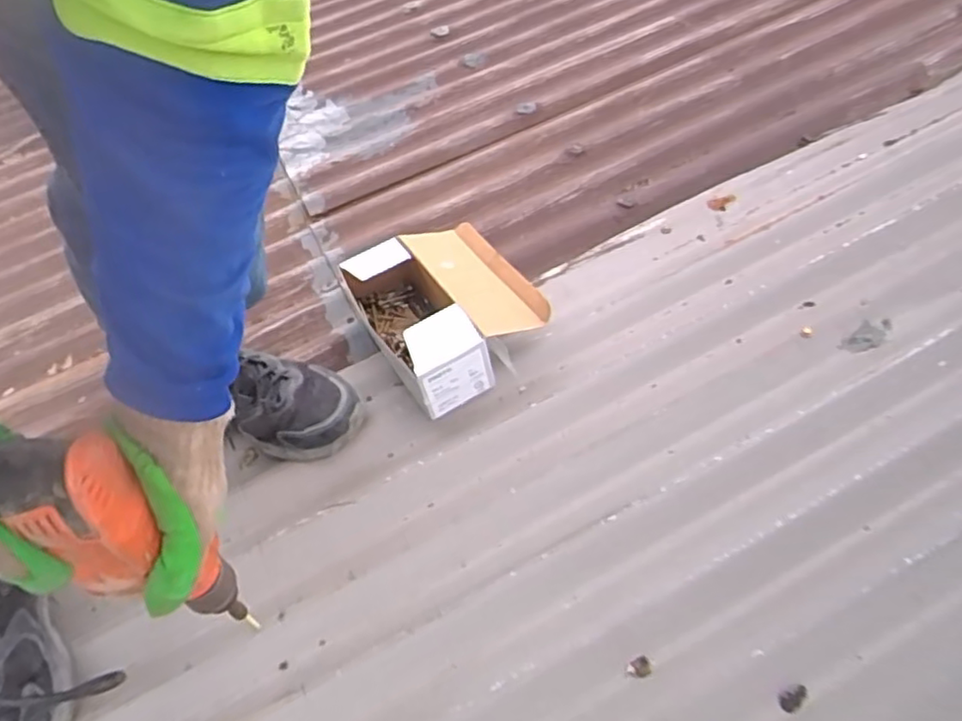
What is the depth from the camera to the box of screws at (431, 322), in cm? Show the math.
Edges: (391, 238), (491, 389)
True size across the line of sight ≈ 22.0 cm
Size in the image = sqrt((491 - 391)^2 + (389 - 238)^2) = 181 px
Focal length ≈ 650 px
Distance = focal length * true size / size in the image = 650 * 22.0 / 181 = 79.0 cm
